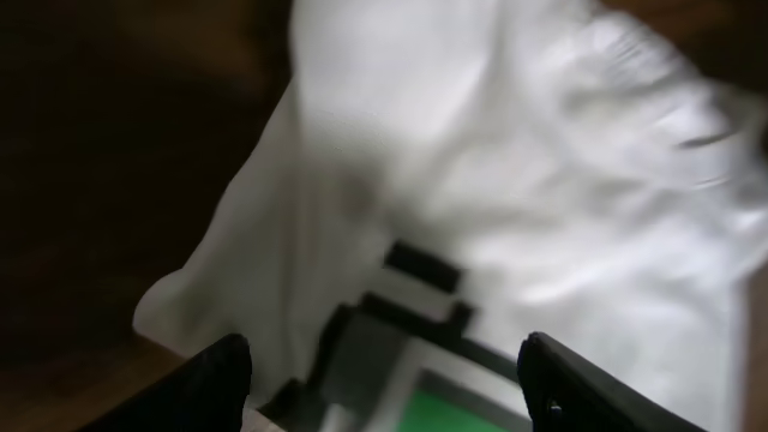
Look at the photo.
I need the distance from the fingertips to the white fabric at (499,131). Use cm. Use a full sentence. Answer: Distance from the claw tips to the white fabric at (499,131) is estimated at 10.8cm.
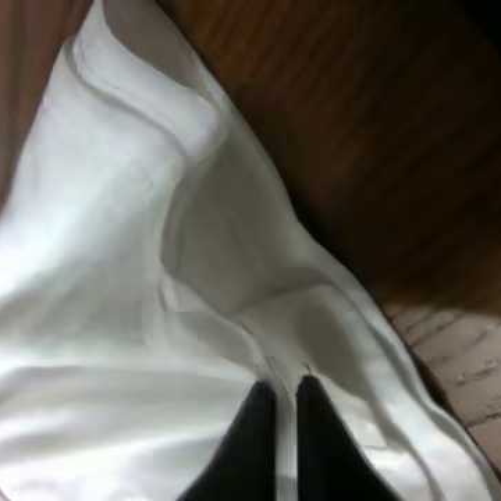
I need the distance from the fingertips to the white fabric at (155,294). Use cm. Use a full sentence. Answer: Distance from the claw tips to the white fabric at (155,294) is estimated at 6.5cm.
